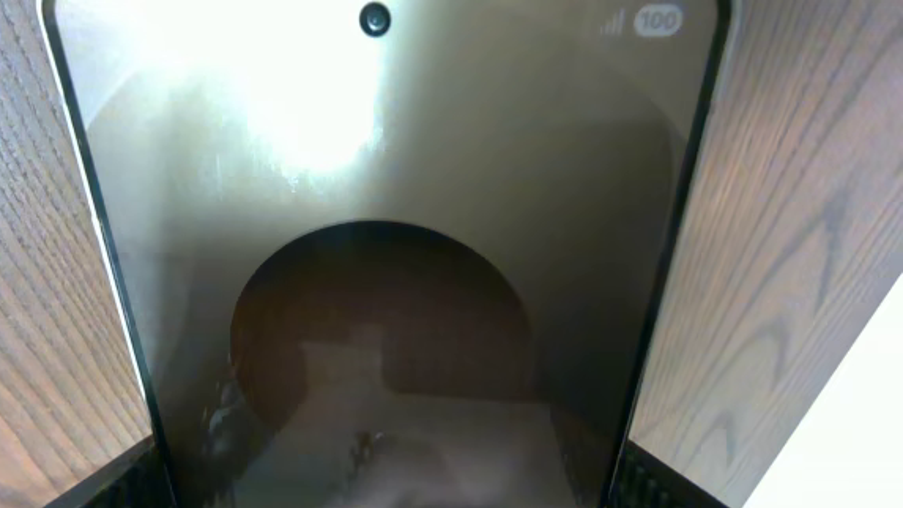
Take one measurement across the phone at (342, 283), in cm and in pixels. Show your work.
True size ≈ 8.3 cm
Endpoints: (112, 283), (662, 283)
Apparent size = 662 − 112 = 550 px
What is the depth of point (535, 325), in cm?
7.9
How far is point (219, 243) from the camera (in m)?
0.074
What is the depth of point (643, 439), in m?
0.389
